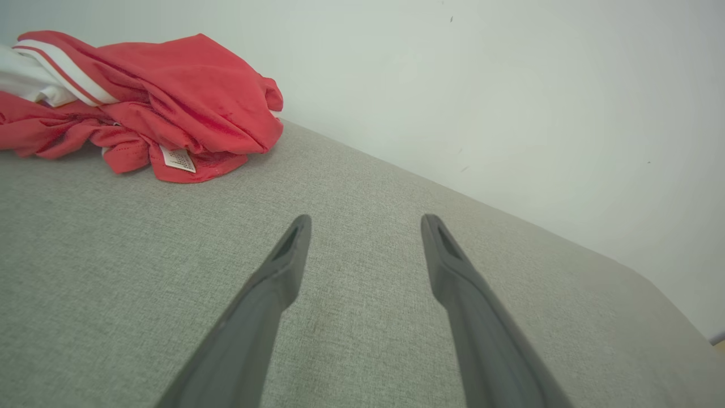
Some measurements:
Input: When you look at this photo, can you tell me which of the two, the surface at x=352, y=242 or the surface at x=178, y=251, is positioned farther away from the camera that took it?
Output: the surface at x=352, y=242
Input: Based on this photo, what's the distance between the garment @ x=170, y=96 and the surface at x=322, y=319?
Output: 23.0 cm
Input: Verify: the surface at x=217, y=147 has smaller depth from the camera than the surface at x=583, y=180.
Output: yes
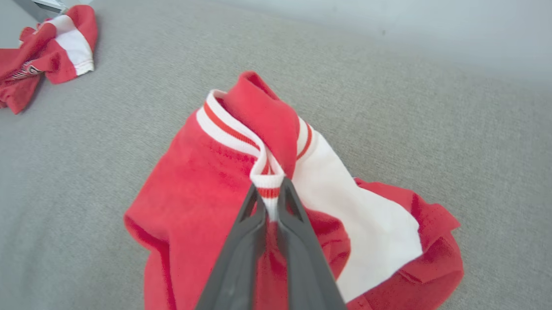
Input: When you look at this photo, can you tell me which of the two, the surface at x=423, y=32 or the surface at x=93, y=292, is positioned farther away from the camera that took it?
Output: the surface at x=423, y=32
Input: Based on this photo, what's the distance between the surface at x=93, y=292 and the surface at x=503, y=137?
Output: 43.9 cm
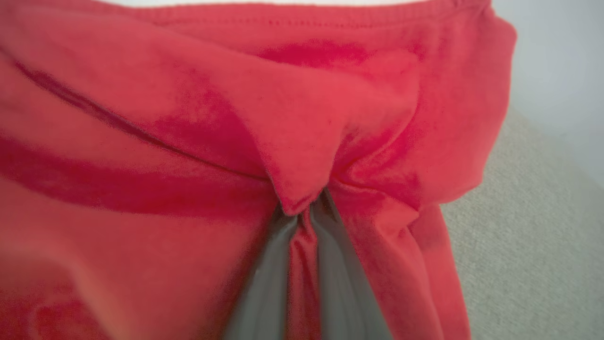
Input: When you look at this photo, can you tell me which of the two, the surface at x=542, y=143 or the grey table @ x=518, y=245, is positioned farther away from the camera that took it?
Output: the surface at x=542, y=143
Input: Based on this photo, what's the distance between the grey table @ x=518, y=245 and the surface at x=481, y=255?
Output: 3.4 cm
